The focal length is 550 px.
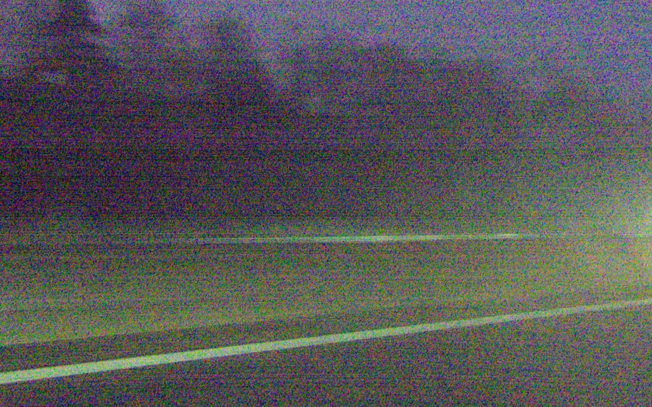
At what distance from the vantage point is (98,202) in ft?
98.5

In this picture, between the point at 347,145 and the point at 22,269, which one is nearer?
the point at 22,269

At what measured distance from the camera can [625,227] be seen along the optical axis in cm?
1201

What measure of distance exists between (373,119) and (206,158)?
2081 cm

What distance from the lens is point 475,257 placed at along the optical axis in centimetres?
901

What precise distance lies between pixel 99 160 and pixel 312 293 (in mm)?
29481

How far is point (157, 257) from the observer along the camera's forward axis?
6.45 m

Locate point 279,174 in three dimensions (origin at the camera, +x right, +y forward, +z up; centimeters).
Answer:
(-323, 3803, 199)

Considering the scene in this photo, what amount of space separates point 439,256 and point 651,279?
211 inches

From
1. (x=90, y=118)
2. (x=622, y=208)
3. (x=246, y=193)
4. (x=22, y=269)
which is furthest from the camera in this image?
(x=622, y=208)

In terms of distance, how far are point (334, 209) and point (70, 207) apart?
16668 mm

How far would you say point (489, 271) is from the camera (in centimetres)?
915

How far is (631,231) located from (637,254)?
157 cm

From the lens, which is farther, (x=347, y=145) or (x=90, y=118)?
(x=347, y=145)

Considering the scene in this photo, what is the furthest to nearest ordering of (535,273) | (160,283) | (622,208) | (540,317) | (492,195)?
(622,208), (492,195), (535,273), (540,317), (160,283)

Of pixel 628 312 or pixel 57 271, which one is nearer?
pixel 57 271

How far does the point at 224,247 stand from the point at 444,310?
2981 millimetres

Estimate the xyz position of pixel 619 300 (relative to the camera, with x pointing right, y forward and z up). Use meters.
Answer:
(4.59, 8.67, -1.46)

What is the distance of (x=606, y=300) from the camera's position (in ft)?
28.1

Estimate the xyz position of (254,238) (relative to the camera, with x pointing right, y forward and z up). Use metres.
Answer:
(-1.00, 7.59, -0.47)

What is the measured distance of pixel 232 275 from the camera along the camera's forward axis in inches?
269

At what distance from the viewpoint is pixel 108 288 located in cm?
609

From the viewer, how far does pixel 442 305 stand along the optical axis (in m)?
8.03
